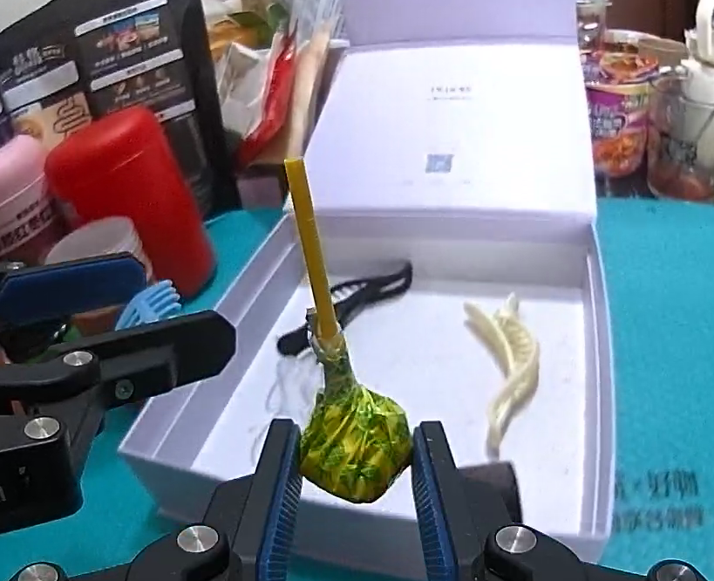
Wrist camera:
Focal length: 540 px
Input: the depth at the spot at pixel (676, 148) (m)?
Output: 0.400 meters.
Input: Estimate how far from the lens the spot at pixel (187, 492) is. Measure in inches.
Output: 9.2 inches.
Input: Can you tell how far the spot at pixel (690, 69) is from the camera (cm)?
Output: 43.2 centimeters.
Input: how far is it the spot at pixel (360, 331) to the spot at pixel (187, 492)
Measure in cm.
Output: 16.4 centimeters.
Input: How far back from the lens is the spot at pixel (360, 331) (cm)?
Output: 35.8 centimeters.
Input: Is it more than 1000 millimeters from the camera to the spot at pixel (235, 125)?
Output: Nope.
